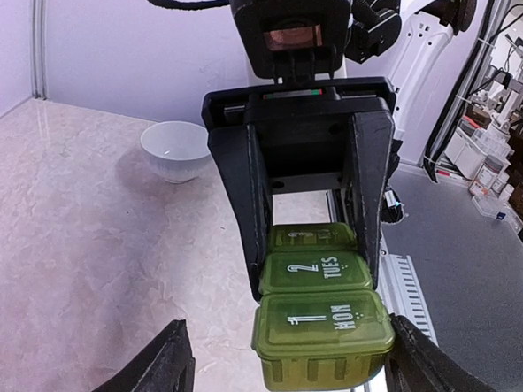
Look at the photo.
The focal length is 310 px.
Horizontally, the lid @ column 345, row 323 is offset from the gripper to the right.
